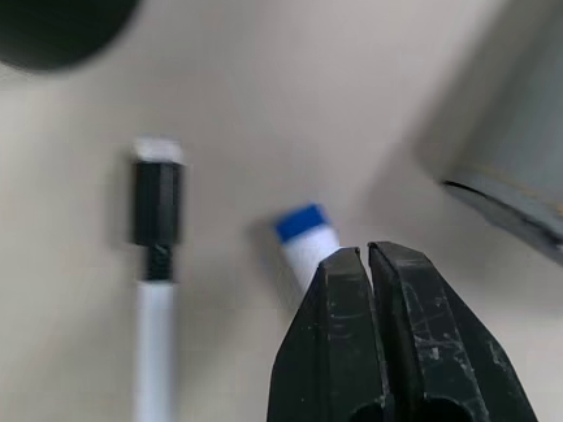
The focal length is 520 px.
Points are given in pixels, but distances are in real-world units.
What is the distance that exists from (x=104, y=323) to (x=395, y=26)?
0.129 meters

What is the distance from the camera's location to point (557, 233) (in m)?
0.122

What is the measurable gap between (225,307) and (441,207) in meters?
0.072

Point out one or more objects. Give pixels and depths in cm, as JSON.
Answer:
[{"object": "black-capped marker", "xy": [152, 282], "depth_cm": 16.0}]

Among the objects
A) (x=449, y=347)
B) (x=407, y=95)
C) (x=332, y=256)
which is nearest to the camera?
(x=449, y=347)

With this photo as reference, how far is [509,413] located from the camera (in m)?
0.059

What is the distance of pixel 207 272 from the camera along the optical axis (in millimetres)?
160

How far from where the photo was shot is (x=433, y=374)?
0.063 m

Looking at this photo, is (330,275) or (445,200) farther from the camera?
(445,200)

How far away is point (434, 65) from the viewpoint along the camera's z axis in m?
0.152

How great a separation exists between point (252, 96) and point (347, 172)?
3.8 cm

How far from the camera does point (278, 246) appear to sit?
0.514 ft

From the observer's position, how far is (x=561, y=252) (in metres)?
0.129

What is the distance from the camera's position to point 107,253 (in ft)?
0.543

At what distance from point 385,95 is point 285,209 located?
0.151 ft

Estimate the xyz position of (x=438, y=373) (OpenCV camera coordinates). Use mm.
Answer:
(20, 20, 63)

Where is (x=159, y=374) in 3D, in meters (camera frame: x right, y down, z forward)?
(-0.037, 0.050, 0.160)

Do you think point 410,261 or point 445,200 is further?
point 445,200
